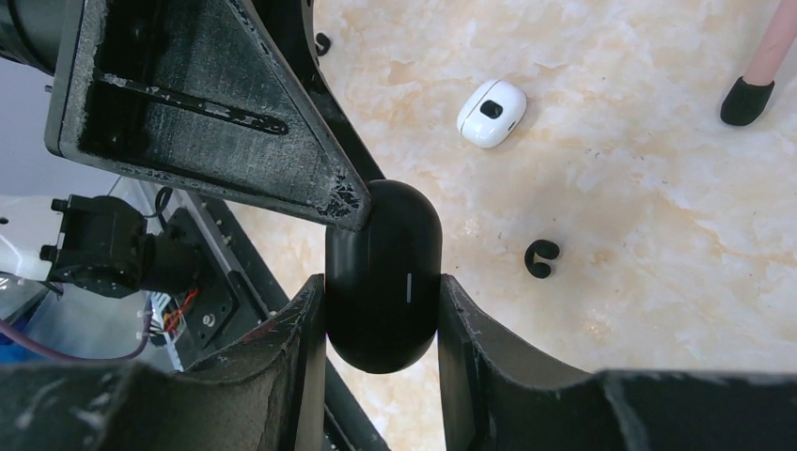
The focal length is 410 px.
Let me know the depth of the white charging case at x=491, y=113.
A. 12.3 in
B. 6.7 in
A.
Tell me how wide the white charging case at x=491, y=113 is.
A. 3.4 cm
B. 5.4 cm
B.
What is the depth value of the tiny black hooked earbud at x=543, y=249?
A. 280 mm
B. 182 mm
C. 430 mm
A.
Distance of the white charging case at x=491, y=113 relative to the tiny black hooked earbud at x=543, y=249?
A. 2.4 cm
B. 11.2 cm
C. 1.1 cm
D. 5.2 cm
B.
